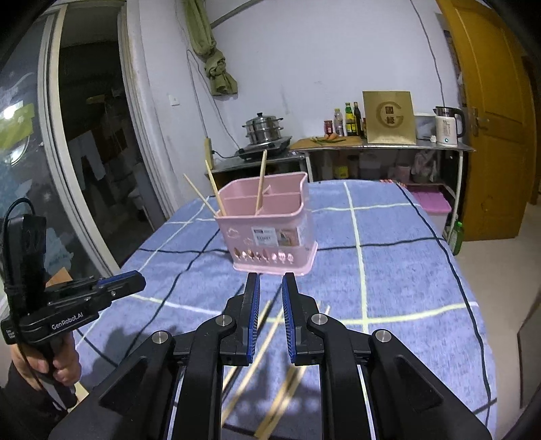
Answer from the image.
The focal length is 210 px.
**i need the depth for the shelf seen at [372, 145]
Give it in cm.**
The z-distance from the camera to the shelf seen at [372, 145] is 100.1 centimetres.

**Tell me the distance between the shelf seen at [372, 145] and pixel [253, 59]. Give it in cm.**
Straight-line distance, the shelf seen at [372, 145] to pixel [253, 59]: 121.4 centimetres.

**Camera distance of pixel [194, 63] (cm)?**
Pixel [194, 63] sits 120.0 centimetres from the camera.

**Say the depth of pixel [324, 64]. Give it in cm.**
The depth of pixel [324, 64] is 117.8 centimetres.

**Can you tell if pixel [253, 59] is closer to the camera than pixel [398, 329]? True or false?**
False.

